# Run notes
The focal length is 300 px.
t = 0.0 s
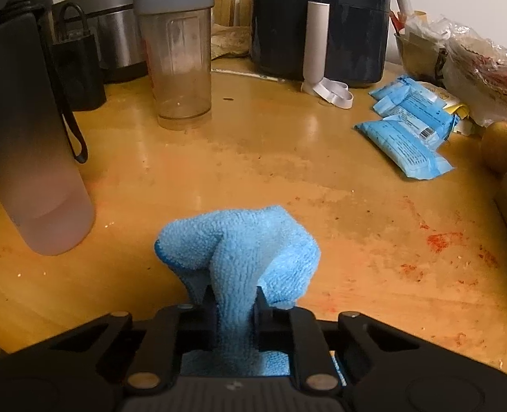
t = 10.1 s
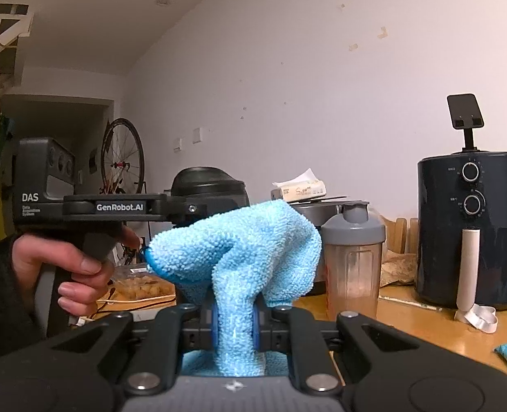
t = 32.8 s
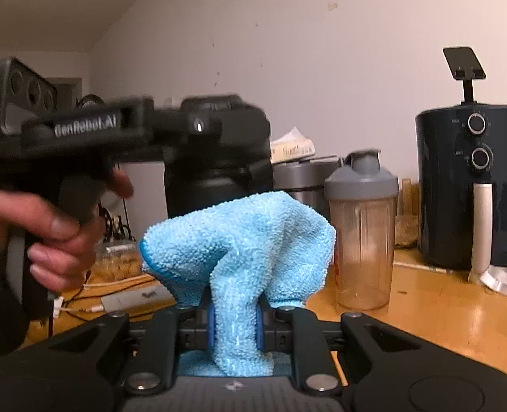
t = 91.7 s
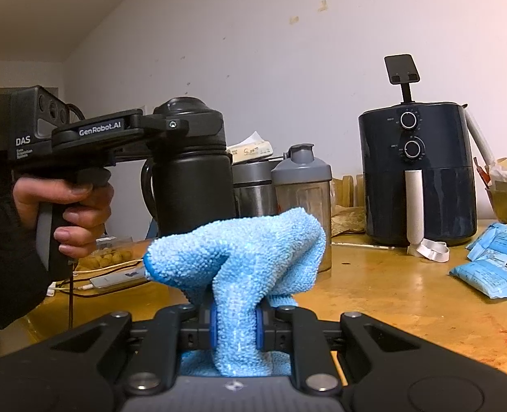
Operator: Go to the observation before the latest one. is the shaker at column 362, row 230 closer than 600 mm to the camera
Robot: yes
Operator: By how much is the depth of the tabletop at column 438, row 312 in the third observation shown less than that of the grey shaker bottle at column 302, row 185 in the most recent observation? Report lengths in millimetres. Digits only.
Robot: 113
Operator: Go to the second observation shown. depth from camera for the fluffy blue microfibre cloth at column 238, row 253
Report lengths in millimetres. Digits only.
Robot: 108
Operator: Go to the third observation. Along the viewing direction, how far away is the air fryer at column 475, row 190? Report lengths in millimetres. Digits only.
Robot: 374
